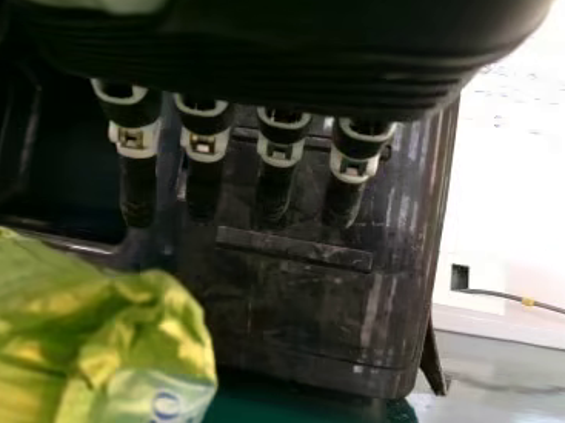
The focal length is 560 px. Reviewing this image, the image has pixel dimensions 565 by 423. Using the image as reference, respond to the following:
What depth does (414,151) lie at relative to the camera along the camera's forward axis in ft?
0.718

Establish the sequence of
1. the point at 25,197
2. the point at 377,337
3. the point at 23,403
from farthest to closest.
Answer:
the point at 25,197 → the point at 377,337 → the point at 23,403

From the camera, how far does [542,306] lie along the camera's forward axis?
694 millimetres

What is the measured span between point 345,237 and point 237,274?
45 mm

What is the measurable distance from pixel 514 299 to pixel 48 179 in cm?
61.1

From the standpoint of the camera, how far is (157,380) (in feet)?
0.289

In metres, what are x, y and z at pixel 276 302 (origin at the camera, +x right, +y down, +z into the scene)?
(-0.002, 0.035, 0.218)

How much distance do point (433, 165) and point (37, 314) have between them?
0.176 metres

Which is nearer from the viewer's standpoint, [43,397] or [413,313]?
[43,397]

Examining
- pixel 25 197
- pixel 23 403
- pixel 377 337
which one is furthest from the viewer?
pixel 25 197

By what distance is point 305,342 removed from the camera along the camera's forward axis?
8.44 inches

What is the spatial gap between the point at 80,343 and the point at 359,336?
0.496 feet

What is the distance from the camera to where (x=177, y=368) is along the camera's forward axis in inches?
3.54

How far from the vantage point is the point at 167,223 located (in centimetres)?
24.3

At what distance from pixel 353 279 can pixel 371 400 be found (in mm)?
67

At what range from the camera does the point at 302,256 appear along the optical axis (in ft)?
0.719

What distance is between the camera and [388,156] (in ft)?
0.715

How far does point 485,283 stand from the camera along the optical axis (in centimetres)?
73.0

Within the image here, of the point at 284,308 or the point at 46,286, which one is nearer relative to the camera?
the point at 46,286

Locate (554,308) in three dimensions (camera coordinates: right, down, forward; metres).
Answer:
(0.361, 0.127, 0.689)

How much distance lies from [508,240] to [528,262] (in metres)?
0.043

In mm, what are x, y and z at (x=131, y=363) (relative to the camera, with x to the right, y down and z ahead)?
(-23, 24, 83)

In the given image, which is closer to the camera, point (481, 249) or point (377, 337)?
point (377, 337)
